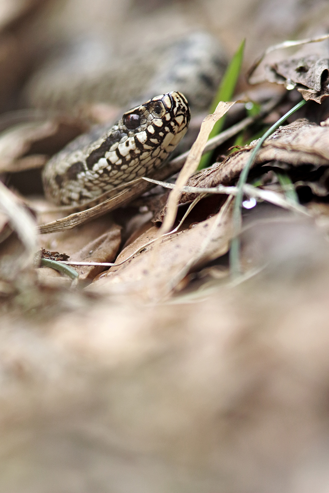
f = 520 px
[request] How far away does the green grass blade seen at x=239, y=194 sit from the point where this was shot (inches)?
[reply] 4.8
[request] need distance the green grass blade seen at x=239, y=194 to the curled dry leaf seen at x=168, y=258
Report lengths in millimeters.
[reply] 23
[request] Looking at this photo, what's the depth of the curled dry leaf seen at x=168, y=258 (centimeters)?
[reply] 12.6
